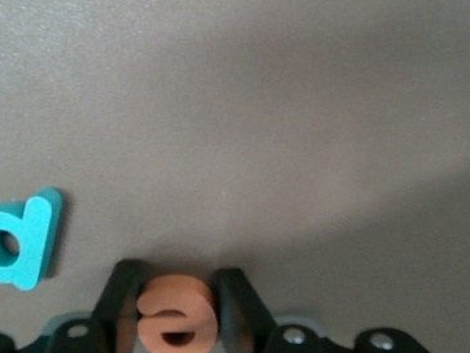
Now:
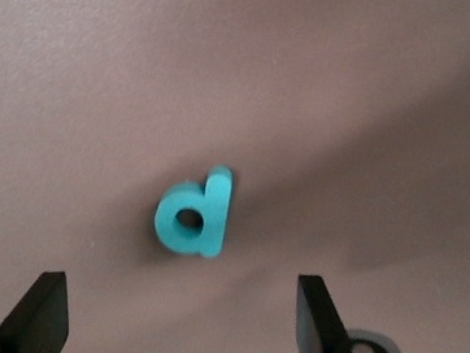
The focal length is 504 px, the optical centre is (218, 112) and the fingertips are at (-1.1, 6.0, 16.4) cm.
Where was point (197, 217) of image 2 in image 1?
[15, 243]
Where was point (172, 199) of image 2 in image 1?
out of view
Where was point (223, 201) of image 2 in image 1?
[43, 229]
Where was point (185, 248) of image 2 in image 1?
out of view
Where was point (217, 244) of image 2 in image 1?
[33, 277]
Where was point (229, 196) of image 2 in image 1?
[50, 224]
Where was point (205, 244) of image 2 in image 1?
[20, 275]
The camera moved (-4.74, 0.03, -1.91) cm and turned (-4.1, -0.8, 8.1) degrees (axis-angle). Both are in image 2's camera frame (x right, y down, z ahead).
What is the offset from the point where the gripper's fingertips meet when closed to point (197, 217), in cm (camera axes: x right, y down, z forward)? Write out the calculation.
Match in image 1: (15, 243)
Lens distortion: small
With the camera's turn undone = (15, 243) rotated by (4.1, 0.8, -8.1) degrees = (44, 231)
Shift in x = 44 - 197 = -153 px
Pixels from centre = 44 - 218 = -174 px
Depth = (focal length × move right - pixels from centre × move ahead) / shift = (504 × (-4.74) - (-174) × (-1.91)) / (-153) = (-2388.96 - 332.34) / (-153) = -2721.3 / (-153) = 17.8 cm
Right of the camera = (x - centre x) × depth / focal length = (197 - 218) × 17.8 / 504 = -0.7 cm
Down from the camera = (y - centre y) × depth / focal length = (217 - 112) × 17.8 / 504 = 3.7 cm
Offset = (right, down, depth) - fingertips = (-0.7, 3.7, 17.8) - (-1.1, 6.0, 16.4) = (0.4, -2.3, 1.4) cm
Between the fingers? no
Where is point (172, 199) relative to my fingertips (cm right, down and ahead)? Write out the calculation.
Match in image 1: out of view, so can't triangulate
Estimated depth ≈ 17.2 cm
Right of the camera = (x - centre x) × depth / focal length = (172 - 218) × 17.2 / 504 = -1.6 cm
Down from the camera = (y - centre y) × depth / focal length = (199 - 112) × 17.2 / 504 = 3.0 cm
Offset = (right, down, depth) - fingertips = (-1.6, 3.0, 17.2) - (-1.1, 6.0, 16.4) = (-0.5, -3.0, 0.8) cm
Between the fingers? no
